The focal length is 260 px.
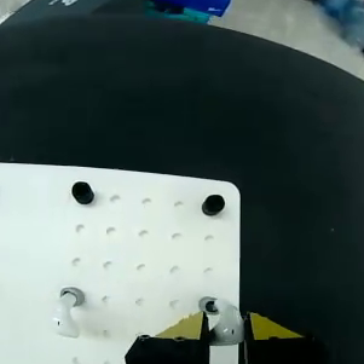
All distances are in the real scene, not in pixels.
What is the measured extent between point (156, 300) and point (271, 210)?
0.332ft

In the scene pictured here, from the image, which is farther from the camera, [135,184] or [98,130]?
[98,130]

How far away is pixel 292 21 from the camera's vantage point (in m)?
1.691

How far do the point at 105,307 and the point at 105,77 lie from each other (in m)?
0.174

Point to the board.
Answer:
(6, 229)

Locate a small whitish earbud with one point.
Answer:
(223, 320)

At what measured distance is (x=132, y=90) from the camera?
19.7 centimetres

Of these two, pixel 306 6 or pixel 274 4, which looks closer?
pixel 274 4

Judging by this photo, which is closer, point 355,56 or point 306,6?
point 355,56

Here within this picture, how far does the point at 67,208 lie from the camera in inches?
5.81

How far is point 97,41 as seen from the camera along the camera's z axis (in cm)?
21.6

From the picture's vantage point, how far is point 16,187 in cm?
14.7

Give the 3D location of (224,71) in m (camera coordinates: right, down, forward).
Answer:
(0.035, -0.103, 0.220)

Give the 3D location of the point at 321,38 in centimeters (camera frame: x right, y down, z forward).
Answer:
(108.0, -127.5, 167.6)

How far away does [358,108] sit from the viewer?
0.243 metres

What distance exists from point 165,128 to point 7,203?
0.407 ft

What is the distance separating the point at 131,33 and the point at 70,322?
0.248 m

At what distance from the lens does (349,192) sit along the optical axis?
0.193m

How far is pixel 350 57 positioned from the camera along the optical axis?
65.27 inches
